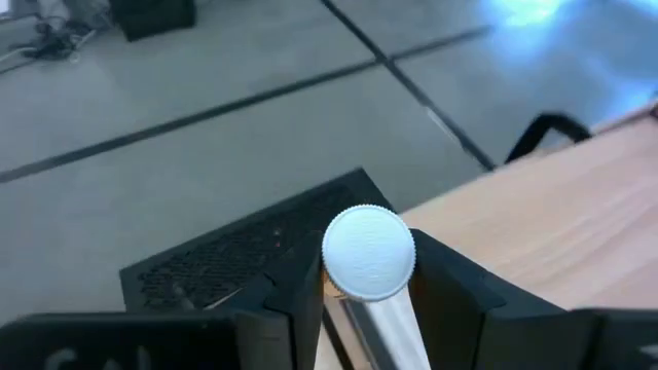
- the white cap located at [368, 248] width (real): 2.5 centimeters.
